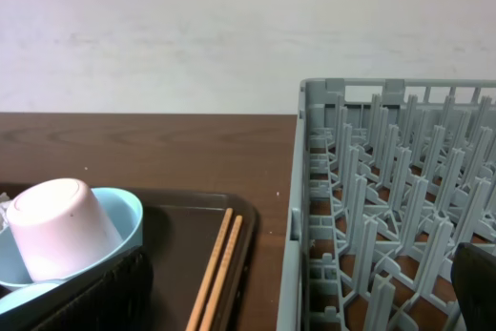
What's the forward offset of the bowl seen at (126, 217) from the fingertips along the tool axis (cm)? around 18.6 cm
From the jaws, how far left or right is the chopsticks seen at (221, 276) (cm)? left 6.7 cm
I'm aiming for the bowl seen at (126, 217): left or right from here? left
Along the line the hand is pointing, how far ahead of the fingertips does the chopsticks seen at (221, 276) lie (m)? around 0.139 m
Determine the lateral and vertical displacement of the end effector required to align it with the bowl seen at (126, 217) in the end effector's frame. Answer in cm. left 17.2 cm / down 11.3 cm
